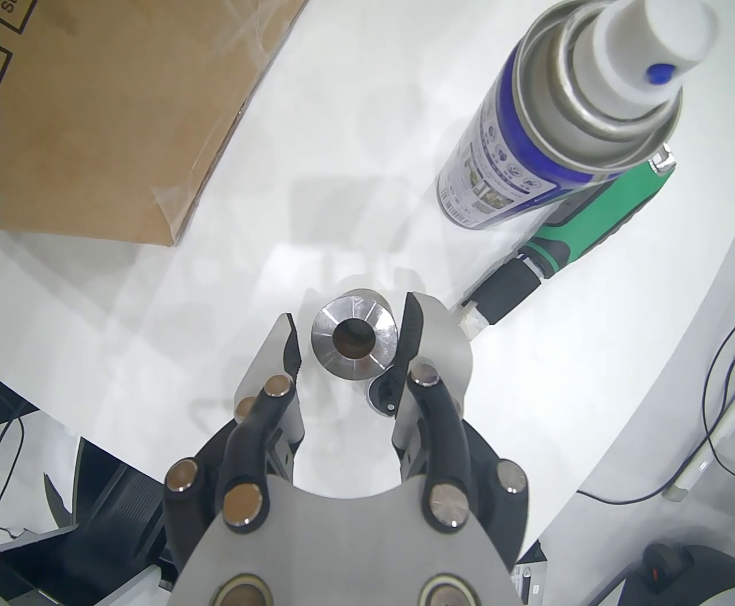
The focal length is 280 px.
- What is the distance between the camera and point (x=271, y=159)?
- It's roughly 15.9 cm from the lens.
- What is the distance between the camera and the worktop @ (x=228, y=288)?
- It's roughly 17.4 cm from the lens.
- What is the distance between the camera and point (x=116, y=56)?
- It's roughly 8.3 cm from the lens.
- What is the distance between the camera and the metal cylinder @ (x=353, y=340)?
- It's roughly 12.0 cm from the lens.
- What is the distance between the camera and point (x=352, y=436)?
- It's roughly 18.2 cm from the lens.
- What is the distance between the camera and point (x=256, y=259)?
- It's roughly 16.9 cm from the lens.
